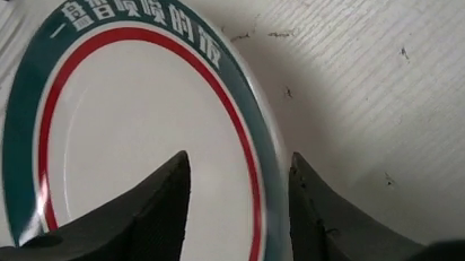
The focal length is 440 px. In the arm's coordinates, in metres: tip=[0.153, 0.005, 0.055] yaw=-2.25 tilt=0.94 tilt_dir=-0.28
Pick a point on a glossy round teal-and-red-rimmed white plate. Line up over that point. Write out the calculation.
Glossy round teal-and-red-rimmed white plate: pixel (123, 69)
Going straight down, the gripper lands at: (271, 155)
Offset right in the picture ≈ -0.092 m
Offset up in the picture ≈ 0.035 m
Picture right, in the arm's axes = (cos(yaw), sin(yaw)) = (cos(-2.25), sin(-2.25)) = (-0.628, -0.778)
Picture up, in the arm's axes = (-sin(yaw), cos(yaw)) = (0.778, -0.628)
Move = offset right * picture right + offset up * picture up = -0.092 * (-0.628, -0.778) + 0.035 * (0.778, -0.628) = (0.085, 0.050) m
Target = tip + move = (0.153, 0.005) + (0.085, 0.050) = (0.238, 0.055) m
Distance to move = sqrt(0.085^2 + 0.050^2) = 0.099 m
Lined up already (within 0.02 m)? 0.099 >= 0.02, so no
